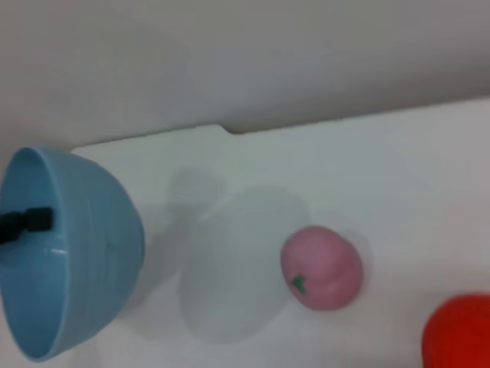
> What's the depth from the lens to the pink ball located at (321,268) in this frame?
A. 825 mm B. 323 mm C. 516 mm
B. 323 mm
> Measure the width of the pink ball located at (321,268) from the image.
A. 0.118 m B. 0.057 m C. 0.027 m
B. 0.057 m
